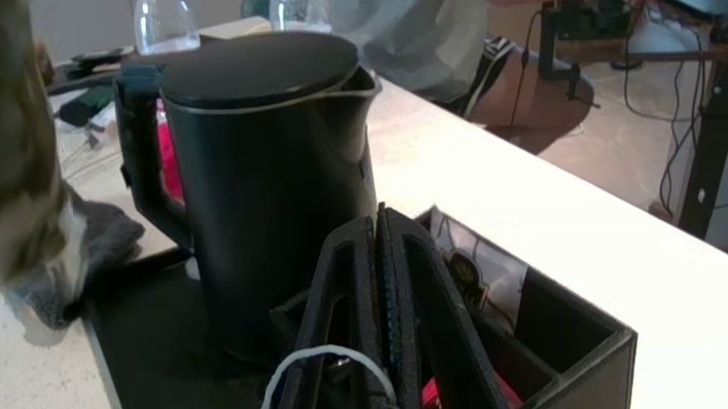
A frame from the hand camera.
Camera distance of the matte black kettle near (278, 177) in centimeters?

Roughly 37.1 cm.

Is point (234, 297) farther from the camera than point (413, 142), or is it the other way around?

Point (413, 142).

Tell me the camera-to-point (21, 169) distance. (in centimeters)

Roughly 7.0 cm.

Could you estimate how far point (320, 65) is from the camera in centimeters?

Roughly 37.6 cm.

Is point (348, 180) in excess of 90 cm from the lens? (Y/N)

N.

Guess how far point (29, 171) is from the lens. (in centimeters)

Roughly 7.2 cm.

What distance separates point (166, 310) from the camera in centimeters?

Roughly 50.1 cm.

